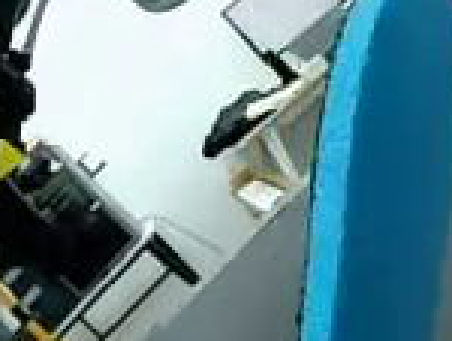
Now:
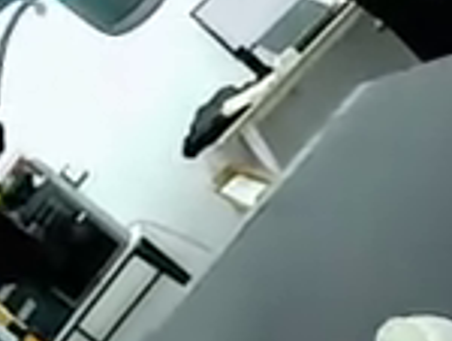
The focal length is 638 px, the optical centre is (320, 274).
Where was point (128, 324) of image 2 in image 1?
[132, 319]
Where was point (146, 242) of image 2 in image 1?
[157, 239]
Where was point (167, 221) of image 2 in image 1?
[180, 220]
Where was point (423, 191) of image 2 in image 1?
out of view
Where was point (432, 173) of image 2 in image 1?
out of view
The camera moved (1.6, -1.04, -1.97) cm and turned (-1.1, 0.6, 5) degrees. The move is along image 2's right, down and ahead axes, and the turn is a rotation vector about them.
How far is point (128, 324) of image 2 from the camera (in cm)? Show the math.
Same point in image 1: (132, 319)
Lens distortion: too large to triangulate
Depth by eye: about 320.9 cm
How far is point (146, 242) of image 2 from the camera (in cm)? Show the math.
Same point in image 1: (157, 239)
Lens distortion: too large to triangulate
Depth by eye: about 274.7 cm
